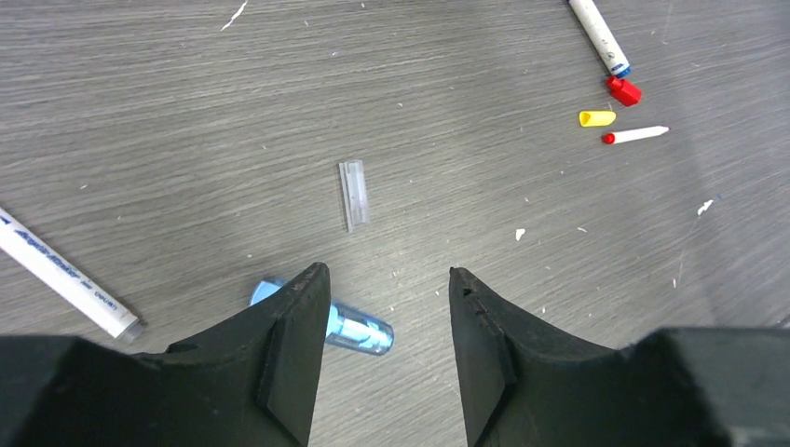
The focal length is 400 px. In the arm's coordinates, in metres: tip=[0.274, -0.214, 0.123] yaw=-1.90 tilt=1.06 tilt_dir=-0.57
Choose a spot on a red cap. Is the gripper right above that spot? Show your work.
Red cap: pixel (623, 90)
Spot straight below the gripper: (323, 276)
Offset right in the picture ≈ 0.252 m
Offset up in the picture ≈ 0.161 m
Picture right, in the arm's axes = (cos(yaw), sin(yaw)) = (cos(-1.90), sin(-1.90)) = (-0.323, -0.946)
Picture up, in the arm's axes = (-sin(yaw), cos(yaw)) = (0.946, -0.323)
Move = offset right * picture right + offset up * picture up = 0.252 * (-0.323, -0.946) + 0.161 * (0.946, -0.323) = (0.071, -0.290) m
Target = tip + move = (0.274, -0.214) + (0.071, -0.290) = (0.345, -0.504) m
Distance to move = sqrt(0.071^2 + (-0.290)^2) = 0.299 m
Lined up (within 0.02 m)? 0.299 >= 0.02, so no
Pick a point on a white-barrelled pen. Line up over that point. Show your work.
White-barrelled pen: pixel (616, 137)
Spot straight below the gripper: (323, 276)
Offset right in the picture ≈ 0.246 m
Offset up in the picture ≈ 0.120 m
Picture right, in the arm's axes = (cos(yaw), sin(yaw)) = (cos(-1.90), sin(-1.90)) = (-0.323, -0.946)
Picture up, in the arm's axes = (-sin(yaw), cos(yaw)) = (0.946, -0.323)
Move = offset right * picture right + offset up * picture up = 0.246 * (-0.323, -0.946) + 0.120 * (0.946, -0.323) = (0.034, -0.271) m
Target = tip + move = (0.274, -0.214) + (0.034, -0.271) = (0.308, -0.485) m
Distance to move = sqrt(0.034^2 + (-0.271)^2) = 0.273 m
Lined up already (within 0.02 m)? 0.273 >= 0.02, so no
